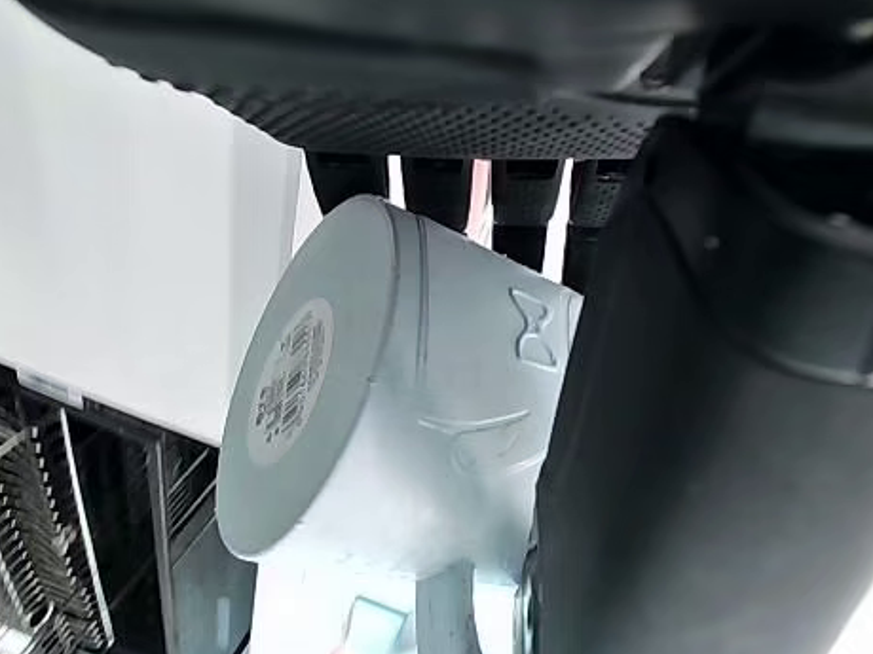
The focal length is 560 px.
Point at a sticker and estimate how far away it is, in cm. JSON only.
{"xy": [295, 370], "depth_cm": 10.1}
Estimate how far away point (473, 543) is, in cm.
8.9
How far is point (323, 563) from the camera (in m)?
0.086
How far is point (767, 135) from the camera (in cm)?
4.4
